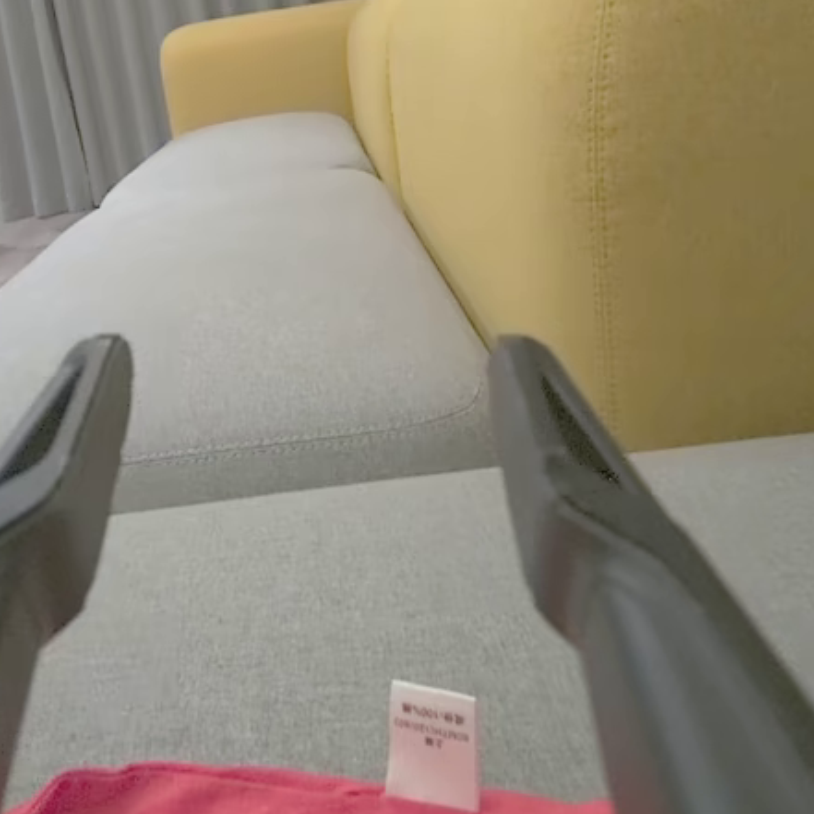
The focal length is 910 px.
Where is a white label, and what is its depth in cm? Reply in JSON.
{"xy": [432, 715], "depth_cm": 25.3}
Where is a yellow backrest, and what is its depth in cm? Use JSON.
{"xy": [718, 82], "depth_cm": 51.6}
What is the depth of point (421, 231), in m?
1.224
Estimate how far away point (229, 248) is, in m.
1.065
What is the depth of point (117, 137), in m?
3.760
